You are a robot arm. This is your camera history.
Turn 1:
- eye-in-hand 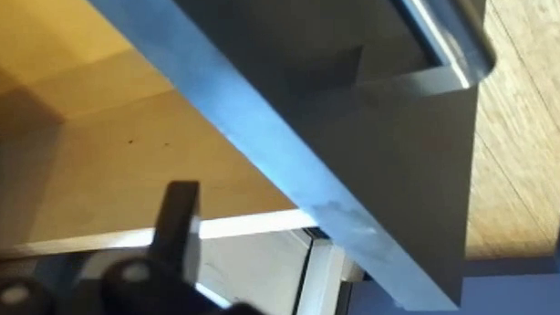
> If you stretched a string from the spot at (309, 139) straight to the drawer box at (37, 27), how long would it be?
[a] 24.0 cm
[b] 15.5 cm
[a]
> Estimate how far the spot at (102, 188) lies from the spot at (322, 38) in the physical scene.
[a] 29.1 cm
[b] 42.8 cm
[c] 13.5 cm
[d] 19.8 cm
[d]
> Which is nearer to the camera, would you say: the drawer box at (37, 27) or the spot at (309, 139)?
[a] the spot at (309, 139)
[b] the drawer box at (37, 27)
[a]
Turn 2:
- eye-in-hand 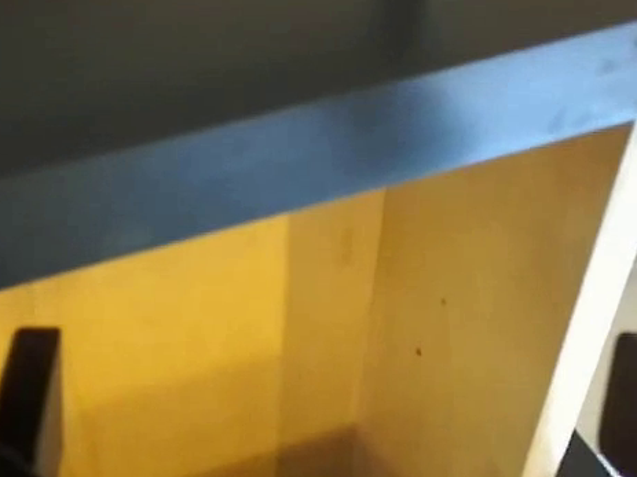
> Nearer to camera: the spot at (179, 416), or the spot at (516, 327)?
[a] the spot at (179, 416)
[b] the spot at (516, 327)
[b]
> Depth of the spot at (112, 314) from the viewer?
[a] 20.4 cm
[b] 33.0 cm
[b]
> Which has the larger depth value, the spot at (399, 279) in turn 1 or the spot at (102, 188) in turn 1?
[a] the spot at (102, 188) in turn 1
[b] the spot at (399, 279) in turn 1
[a]
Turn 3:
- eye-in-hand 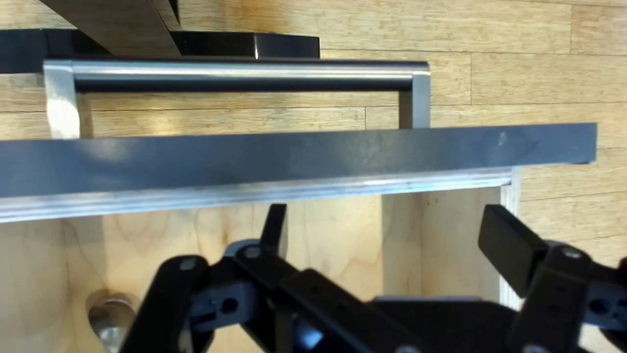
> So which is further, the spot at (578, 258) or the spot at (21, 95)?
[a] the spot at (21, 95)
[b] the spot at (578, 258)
[a]
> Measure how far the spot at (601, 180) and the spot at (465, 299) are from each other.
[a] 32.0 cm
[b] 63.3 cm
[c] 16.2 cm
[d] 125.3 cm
[d]
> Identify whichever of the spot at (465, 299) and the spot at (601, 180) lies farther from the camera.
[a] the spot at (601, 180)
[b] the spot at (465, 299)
[a]
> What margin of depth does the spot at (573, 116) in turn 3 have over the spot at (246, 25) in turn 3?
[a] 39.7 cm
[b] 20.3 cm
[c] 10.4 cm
[b]
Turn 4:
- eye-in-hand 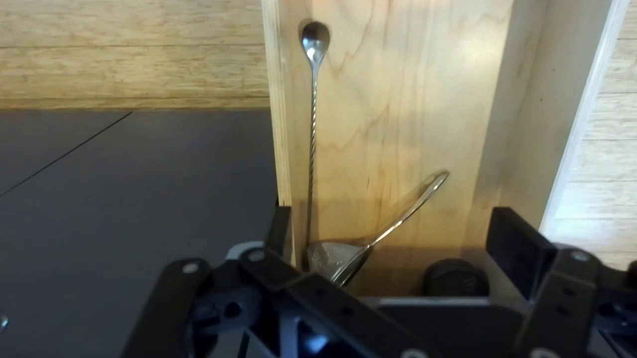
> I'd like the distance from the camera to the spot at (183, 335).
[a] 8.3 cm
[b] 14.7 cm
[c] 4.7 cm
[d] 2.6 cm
[a]
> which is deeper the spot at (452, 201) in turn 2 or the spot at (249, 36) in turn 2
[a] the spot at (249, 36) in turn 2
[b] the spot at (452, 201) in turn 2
[b]
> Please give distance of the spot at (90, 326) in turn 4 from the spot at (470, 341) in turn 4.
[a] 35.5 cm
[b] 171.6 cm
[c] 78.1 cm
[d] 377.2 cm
[a]
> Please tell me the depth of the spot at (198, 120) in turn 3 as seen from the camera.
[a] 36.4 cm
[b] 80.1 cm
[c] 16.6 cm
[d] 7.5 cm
[b]
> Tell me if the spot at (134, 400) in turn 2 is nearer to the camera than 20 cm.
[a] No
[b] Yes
[a]
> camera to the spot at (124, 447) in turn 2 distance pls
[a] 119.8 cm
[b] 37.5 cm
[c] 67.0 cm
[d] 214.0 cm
[b]
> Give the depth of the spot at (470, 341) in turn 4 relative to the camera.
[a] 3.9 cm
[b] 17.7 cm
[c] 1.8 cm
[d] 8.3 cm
[d]
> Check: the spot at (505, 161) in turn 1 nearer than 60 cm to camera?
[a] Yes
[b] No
[b]
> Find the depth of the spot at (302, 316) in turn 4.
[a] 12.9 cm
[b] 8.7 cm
[b]
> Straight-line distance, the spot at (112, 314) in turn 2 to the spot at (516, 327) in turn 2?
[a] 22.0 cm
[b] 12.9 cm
[b]
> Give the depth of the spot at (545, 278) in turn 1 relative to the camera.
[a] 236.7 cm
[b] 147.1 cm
[b]
